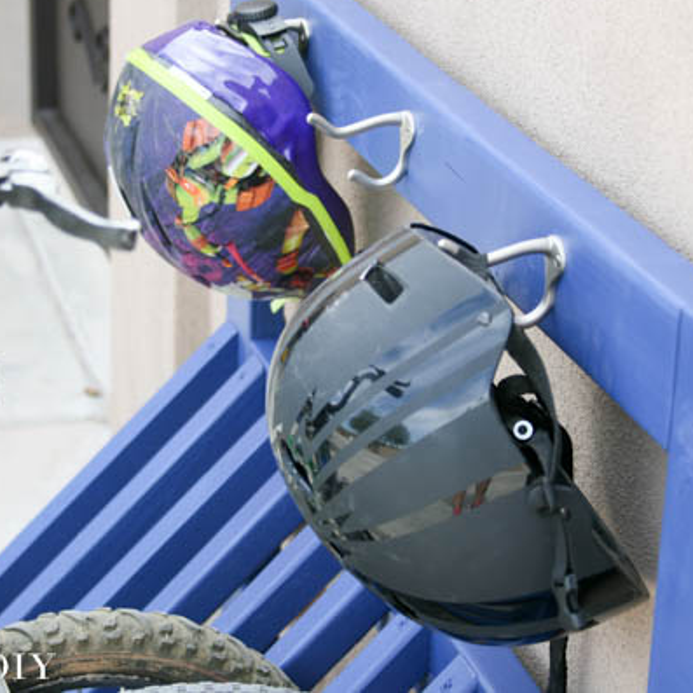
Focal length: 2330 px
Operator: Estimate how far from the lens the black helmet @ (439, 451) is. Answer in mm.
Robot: Around 1344 millimetres.
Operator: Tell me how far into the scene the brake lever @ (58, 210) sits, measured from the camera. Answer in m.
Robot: About 1.28 metres.
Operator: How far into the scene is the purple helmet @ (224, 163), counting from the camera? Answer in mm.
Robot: About 1689 millimetres from the camera.
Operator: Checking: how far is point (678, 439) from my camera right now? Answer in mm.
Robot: I'd say 1285 millimetres.
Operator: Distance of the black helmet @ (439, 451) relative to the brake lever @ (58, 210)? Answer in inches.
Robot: ~10 inches
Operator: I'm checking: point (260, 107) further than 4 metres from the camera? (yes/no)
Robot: no
